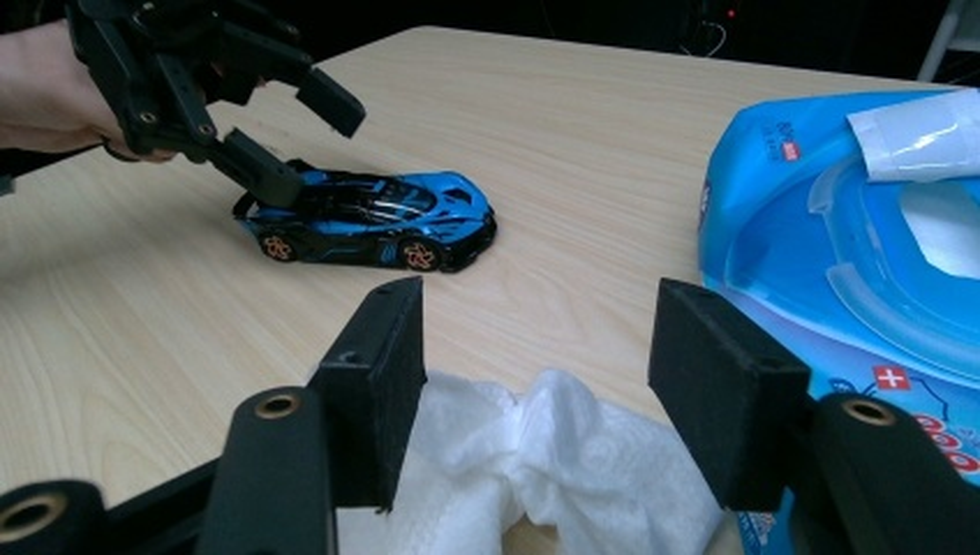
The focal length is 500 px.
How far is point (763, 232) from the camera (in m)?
0.18
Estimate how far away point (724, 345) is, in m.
0.08
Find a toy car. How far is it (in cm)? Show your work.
Position in the image: (410, 220)
Opposite edges: (234, 206), (495, 226)
Apparent size = sqrt((495 - 234)^2 + (226 - 206)^2) = 262 px
Actual size: about 15.5 cm
Distance = focal length * actual size / apparent size = 500 * 15.5 / 262 = 29.6 cm
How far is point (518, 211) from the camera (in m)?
0.31
